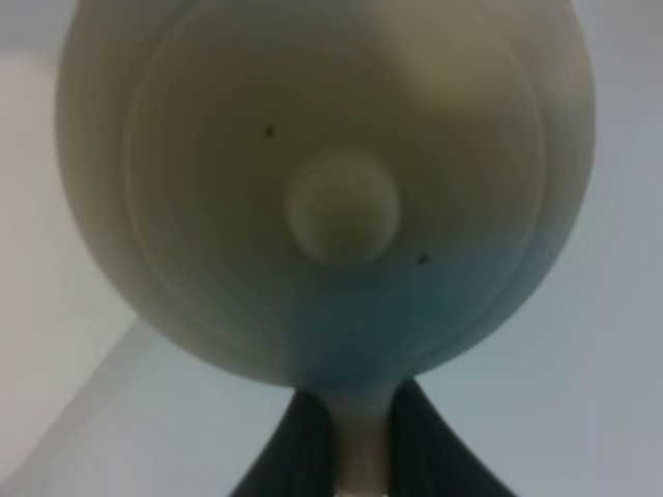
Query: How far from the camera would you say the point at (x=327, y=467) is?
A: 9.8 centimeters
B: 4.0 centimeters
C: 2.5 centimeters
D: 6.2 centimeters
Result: A
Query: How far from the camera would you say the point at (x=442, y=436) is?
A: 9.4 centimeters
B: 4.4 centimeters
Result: A
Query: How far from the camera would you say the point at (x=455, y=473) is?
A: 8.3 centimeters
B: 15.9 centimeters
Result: A
